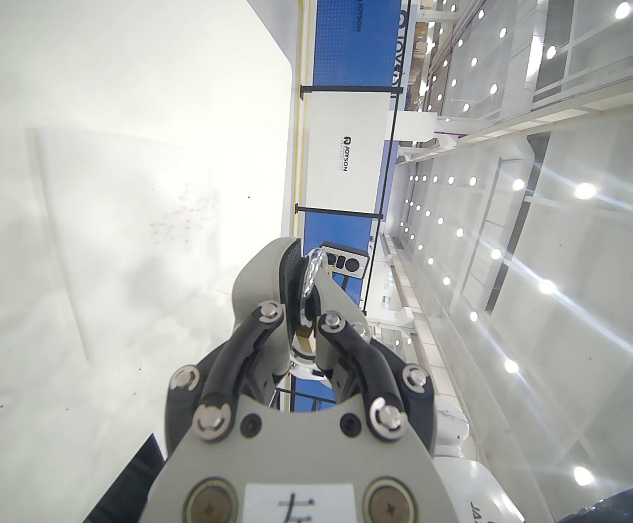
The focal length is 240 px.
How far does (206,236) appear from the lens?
13.89 inches

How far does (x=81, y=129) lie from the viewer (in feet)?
0.547

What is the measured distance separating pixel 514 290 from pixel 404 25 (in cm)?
461.5

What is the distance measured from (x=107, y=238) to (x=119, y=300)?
0.063 meters

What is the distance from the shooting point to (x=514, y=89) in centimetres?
406.0

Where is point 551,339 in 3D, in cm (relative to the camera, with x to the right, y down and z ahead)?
(384.0, 124.3, 346.5)

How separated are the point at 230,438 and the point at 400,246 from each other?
26.231 ft

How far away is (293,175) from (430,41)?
617.8 centimetres

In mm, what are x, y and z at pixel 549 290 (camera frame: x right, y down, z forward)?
(3943, 479, 3627)

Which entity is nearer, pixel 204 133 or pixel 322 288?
pixel 322 288

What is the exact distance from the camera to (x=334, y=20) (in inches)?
91.88

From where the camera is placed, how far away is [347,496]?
0.047m

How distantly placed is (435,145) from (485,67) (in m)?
1.845

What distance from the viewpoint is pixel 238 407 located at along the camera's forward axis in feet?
0.211

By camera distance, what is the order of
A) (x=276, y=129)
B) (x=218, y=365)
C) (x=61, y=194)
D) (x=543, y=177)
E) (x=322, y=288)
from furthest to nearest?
(x=543, y=177) → (x=276, y=129) → (x=61, y=194) → (x=322, y=288) → (x=218, y=365)

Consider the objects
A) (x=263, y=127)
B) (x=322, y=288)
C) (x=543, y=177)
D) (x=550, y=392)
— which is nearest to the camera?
(x=322, y=288)

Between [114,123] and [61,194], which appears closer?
[61,194]

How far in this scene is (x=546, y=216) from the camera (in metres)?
3.798

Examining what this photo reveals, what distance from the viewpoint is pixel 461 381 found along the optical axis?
511.3 cm

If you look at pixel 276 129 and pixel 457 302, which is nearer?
pixel 276 129

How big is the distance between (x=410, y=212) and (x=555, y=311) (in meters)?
4.498

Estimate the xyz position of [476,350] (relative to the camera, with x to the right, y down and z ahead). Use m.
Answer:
(3.625, 1.925, 4.932)

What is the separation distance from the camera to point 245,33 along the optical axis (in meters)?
0.348
